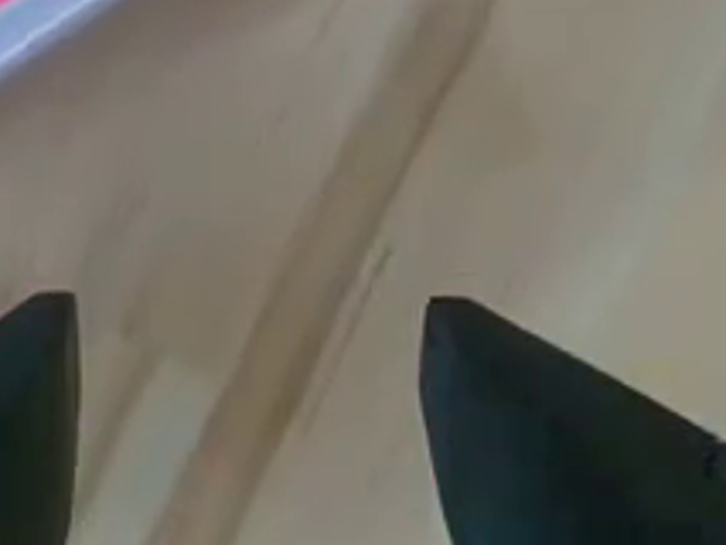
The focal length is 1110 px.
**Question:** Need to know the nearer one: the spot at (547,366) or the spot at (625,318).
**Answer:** The spot at (547,366)

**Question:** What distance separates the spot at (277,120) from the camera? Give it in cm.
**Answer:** Roughly 16.6 centimetres

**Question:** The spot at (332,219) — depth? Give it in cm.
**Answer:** Roughly 16.8 centimetres

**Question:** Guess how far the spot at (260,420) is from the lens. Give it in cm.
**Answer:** Roughly 16.6 centimetres

